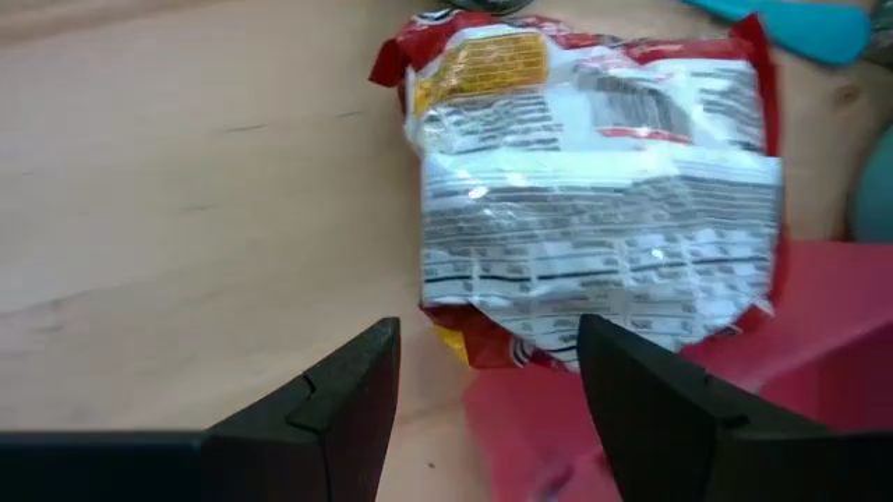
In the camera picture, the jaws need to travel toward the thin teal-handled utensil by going up.
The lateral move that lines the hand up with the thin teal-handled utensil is 13.3 cm to the right.
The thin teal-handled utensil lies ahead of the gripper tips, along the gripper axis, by 9.6 cm.
